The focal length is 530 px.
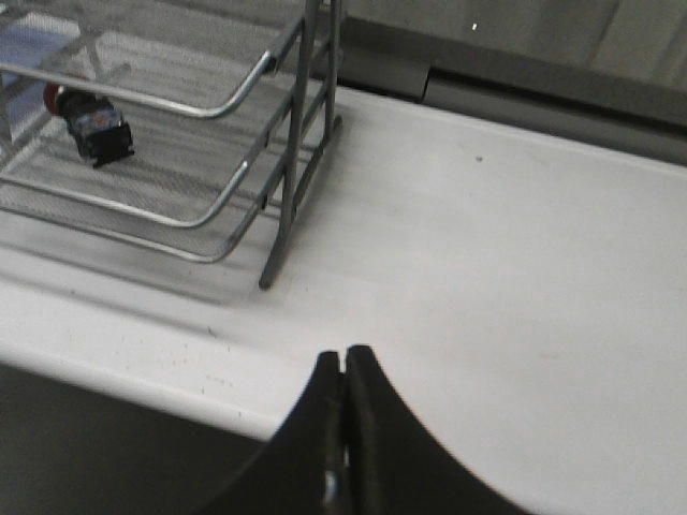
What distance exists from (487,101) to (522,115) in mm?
47

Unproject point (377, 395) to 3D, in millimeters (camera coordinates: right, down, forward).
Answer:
(6, 25, 90)

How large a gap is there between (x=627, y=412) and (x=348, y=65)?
50.3 cm

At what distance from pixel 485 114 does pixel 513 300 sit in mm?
307

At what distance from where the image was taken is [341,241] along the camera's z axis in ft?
1.66

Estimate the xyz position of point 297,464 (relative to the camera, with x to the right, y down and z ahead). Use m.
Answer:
(-0.006, 0.029, 0.071)

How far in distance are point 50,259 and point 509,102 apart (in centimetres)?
54.1

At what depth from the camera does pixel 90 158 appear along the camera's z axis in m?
0.39

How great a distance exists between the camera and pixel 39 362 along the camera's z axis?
1.249 ft

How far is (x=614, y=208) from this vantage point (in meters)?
0.59

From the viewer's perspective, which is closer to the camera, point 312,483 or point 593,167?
point 312,483

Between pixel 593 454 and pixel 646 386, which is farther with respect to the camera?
pixel 646 386

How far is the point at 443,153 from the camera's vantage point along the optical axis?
630 mm

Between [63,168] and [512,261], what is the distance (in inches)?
17.63

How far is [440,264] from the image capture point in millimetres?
499

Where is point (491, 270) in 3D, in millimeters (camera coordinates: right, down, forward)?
(142, 24, 499)

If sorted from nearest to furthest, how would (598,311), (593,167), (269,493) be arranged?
1. (269,493)
2. (598,311)
3. (593,167)

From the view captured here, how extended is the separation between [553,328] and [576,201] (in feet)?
0.65

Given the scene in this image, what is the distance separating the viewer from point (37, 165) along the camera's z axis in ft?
1.72

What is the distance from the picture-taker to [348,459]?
0.300 ft

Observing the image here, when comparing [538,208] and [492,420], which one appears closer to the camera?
[492,420]

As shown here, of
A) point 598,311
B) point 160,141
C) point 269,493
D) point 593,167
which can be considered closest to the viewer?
point 269,493

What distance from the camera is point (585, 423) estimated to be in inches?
15.54
